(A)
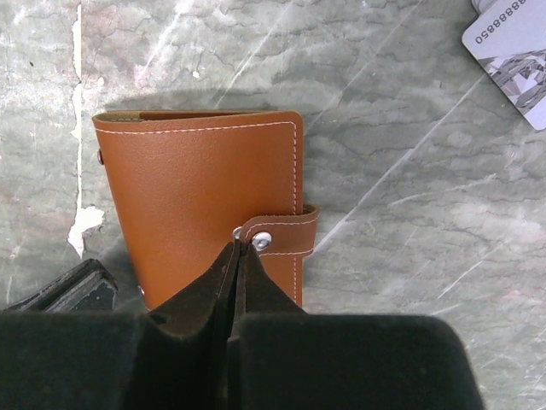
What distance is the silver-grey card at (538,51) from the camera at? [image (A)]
13.4 centimetres

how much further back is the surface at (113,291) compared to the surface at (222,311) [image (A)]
7.6 centimetres

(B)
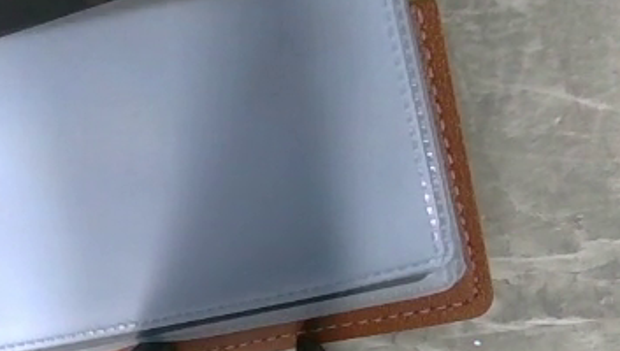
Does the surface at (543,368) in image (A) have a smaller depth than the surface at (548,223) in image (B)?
No

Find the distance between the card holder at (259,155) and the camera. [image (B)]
12.0 centimetres

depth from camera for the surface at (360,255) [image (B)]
12.5 centimetres

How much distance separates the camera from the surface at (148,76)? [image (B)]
11.7 centimetres

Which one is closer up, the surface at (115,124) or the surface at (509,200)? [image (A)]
The surface at (115,124)

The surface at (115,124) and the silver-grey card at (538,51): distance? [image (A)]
15.2 centimetres

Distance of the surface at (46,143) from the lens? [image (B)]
12.1 centimetres

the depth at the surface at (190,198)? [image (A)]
14.3 centimetres

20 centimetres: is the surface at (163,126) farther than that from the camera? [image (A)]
No

